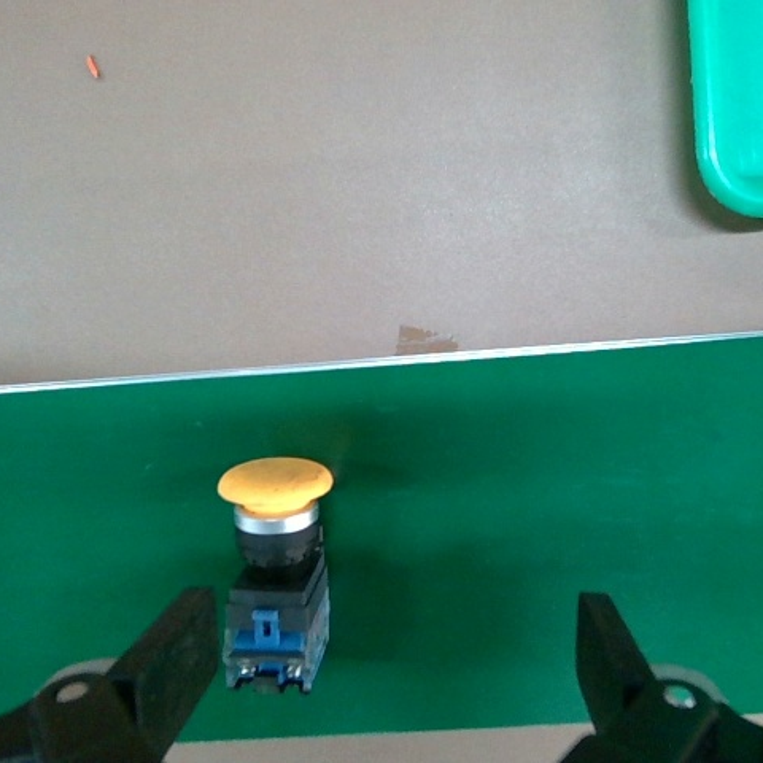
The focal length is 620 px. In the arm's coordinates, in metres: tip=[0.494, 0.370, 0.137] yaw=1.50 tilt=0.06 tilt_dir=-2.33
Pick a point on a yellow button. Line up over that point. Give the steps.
Yellow button: at (274, 565)
Going straight down, the gripper lands at: (421, 528)
Gap right in the picture ≈ -0.048 m
Gap up in the picture ≈ -0.003 m
Picture right, in the arm's axes = (cos(yaw), sin(yaw)) = (cos(1.50), sin(1.50)) = (0.071, 0.997)
Picture up, in the arm's axes = (-sin(yaw), cos(yaw)) = (-0.997, 0.071)
Move = gap right × picture right + gap up × picture up = -0.048 × (0.071, 0.997) + (-0.003) × (-0.997, 0.071) = (0.000, -0.048) m
New position = tip + move = (0.494, 0.370) + (0.000, -0.048) = (0.494, 0.322) m
Distance to move = √(0.000² + (-0.048)²) = 0.048 m
Lined up before the move (within 0.02 m)? 0.048 ≥ 0.02, so no
